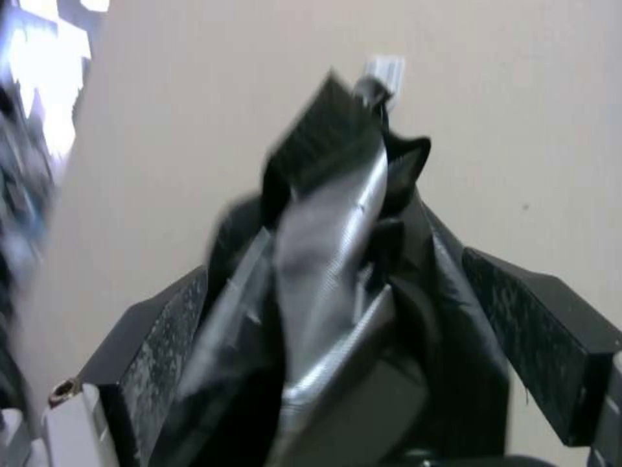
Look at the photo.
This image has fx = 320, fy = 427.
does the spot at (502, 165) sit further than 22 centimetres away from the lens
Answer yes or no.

Yes

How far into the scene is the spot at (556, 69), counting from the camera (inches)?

~12.6 inches

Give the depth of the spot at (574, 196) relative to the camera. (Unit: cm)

~30.3 centimetres

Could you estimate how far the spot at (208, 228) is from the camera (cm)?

~49.9 centimetres

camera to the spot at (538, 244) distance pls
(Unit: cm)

~31.0 centimetres

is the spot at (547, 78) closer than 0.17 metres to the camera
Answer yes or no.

No

